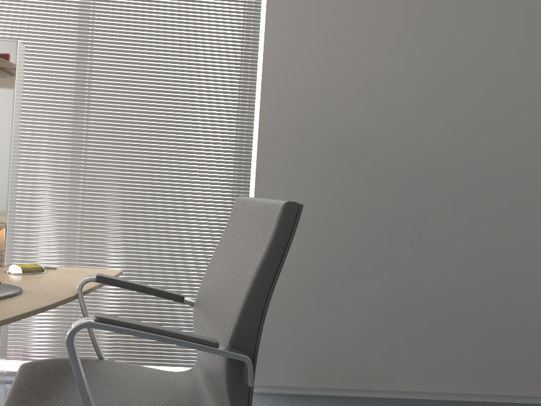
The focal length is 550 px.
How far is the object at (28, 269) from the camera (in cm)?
194.2
